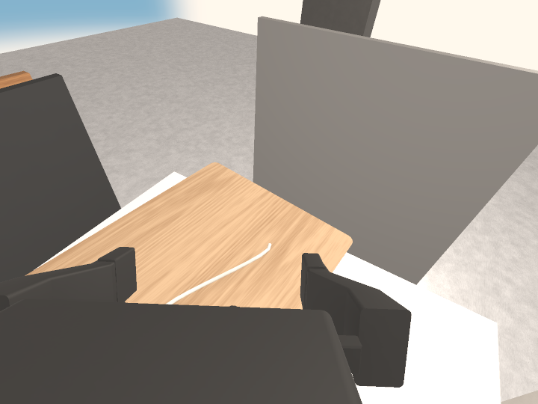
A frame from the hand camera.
The distance from the gripper fingertips to the surface at (436, 350) is what? (in mm) Answer: 344 millimeters.
tcp to the surface at (279, 236) along the approach axis, how far
(in mm) Answer: 308 millimeters.
How much further along its pointing direction must the tool tip go to reach the level of the surface at (455, 344)? (in mm) Answer: 186 millimeters.
lateral delta fingertips to the surface at (455, 344)
(in mm) Answer: Right 263 millimeters.
Is the target, the surface at (279, 236), left or right of where the fingers are? Answer: Right.
